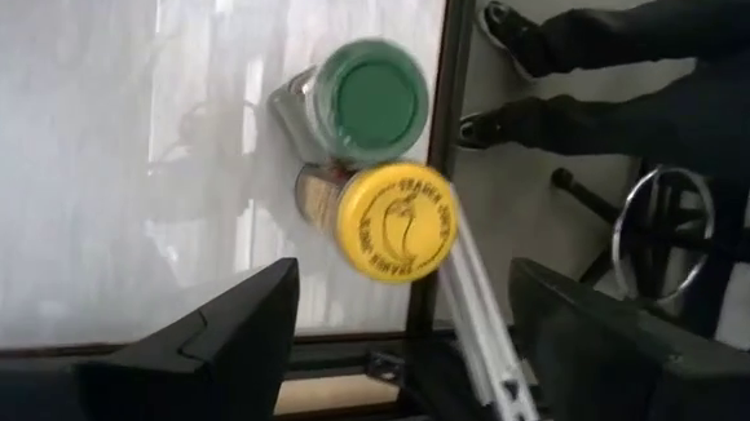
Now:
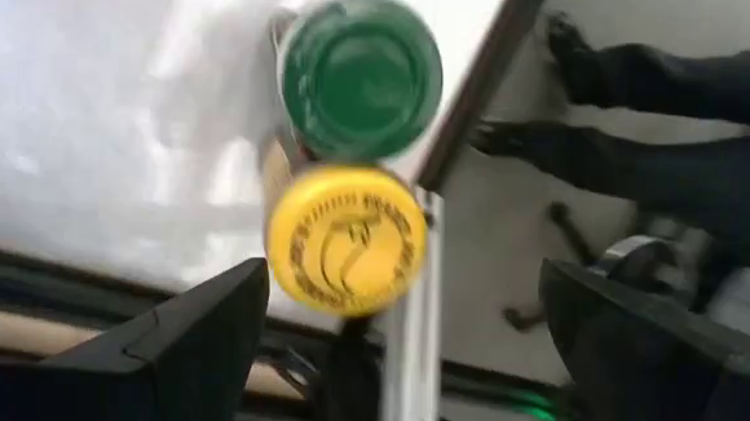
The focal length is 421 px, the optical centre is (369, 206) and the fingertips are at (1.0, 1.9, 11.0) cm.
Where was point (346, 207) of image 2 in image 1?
[390, 194]
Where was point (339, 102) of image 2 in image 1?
[360, 120]
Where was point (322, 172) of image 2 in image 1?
[363, 174]
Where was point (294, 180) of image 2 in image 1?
[343, 189]
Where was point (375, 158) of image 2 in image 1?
[397, 156]
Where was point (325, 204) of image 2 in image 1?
[374, 197]
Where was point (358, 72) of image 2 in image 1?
[368, 95]
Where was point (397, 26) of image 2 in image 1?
[384, 55]
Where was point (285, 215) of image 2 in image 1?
[347, 214]
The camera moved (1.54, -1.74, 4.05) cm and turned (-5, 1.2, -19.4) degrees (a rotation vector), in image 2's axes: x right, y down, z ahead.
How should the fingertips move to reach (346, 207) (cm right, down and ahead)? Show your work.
Same point in image 1: (390, 194)
Lens distortion: small
With the camera's turn undone = (390, 194) rotated by (5, -1.2, 19.4) degrees = (390, 164)
Disparity in x = 390 - 346 = 44 px
Pixels from centre = 390 - 369 = 21 px
Depth = (focal length * move right - pixels from centre * move ahead) / disparity = (421 * 1.54 - 21 * 4.05) / 44 = (648.34 - 85.05) / 44 = 563.29 / 44 = 12.8 cm
Right of the camera = (x - centre x) * depth / focal length = (346 - 369) * 12.8 / 421 = -0.7 cm
Down from the camera = (y - centre y) * depth / focal length = (207 - 206) * 12.8 / 421 = 0.0 cm
From the fingertips = (right, down, depth) - fingertips = (-0.7, 0.0, 12.8) - (1.0, 1.9, 11.0) = (-1.7, -1.9, 1.8) cm
If I closed now, would that point be between the fingertips? no
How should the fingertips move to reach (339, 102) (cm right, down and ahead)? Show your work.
Same point in image 1: (360, 120)
Lens distortion: small
With the camera's turn undone = (360, 120) rotated by (5, -1.2, 19.4) degrees = (387, 82)
Disparity in x = 387 - 339 = 48 px
Pixels from centre = 387 - 369 = 18 px
Depth = (focal length * move right - pixels from centre * move ahead) / disparity = (421 * 1.54 - 18 * 4.05) / 48 = (648.34 - 72.9) / 48 = 575.44 / 48 = 12.0 cm
Right of the camera = (x - centre x) * depth / focal length = (339 - 369) * 12.0 / 421 = -0.9 cm
Down from the camera = (y - centre y) * depth / focal length = (102 - 206) * 12.0 / 421 = -3.0 cm
From the fingertips = (right, down, depth) - fingertips = (-0.9, -3.0, 12.0) - (1.0, 1.9, 11.0) = (-1.9, -4.9, 1.0) cm
If I closed now, would that point be between the fingertips? no
